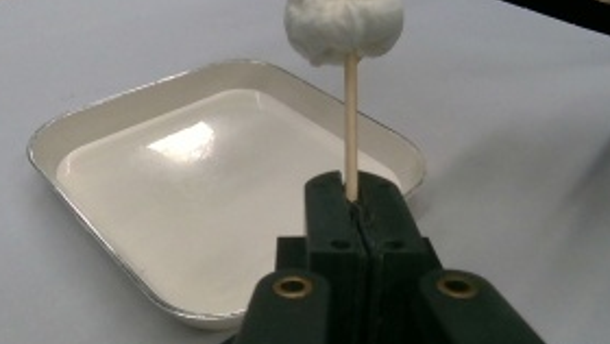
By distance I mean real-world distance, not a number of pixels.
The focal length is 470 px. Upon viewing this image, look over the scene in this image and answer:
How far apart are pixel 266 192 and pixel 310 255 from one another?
5.99 inches

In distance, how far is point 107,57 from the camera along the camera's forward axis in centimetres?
32.4

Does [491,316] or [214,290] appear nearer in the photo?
[491,316]

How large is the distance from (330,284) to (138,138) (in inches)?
8.14

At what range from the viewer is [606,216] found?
24.5 centimetres

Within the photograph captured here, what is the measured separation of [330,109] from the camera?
0.896ft

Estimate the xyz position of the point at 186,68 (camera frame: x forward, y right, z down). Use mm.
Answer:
(322, -81, -70)

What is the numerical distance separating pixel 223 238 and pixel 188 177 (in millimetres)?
44

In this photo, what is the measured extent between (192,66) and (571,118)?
0.260 meters

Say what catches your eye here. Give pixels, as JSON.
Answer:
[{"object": "skewer", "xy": [351, 129]}]

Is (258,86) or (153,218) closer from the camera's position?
(153,218)

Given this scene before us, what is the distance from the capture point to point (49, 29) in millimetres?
347

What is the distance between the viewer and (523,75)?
14.48 inches

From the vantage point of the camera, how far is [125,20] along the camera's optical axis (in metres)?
0.371

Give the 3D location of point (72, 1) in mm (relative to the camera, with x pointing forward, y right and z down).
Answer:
(393, -193, -142)

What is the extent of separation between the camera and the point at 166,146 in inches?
9.86

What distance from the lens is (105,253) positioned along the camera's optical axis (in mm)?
194

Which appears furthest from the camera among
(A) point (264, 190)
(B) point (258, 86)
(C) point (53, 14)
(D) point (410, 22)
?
(D) point (410, 22)
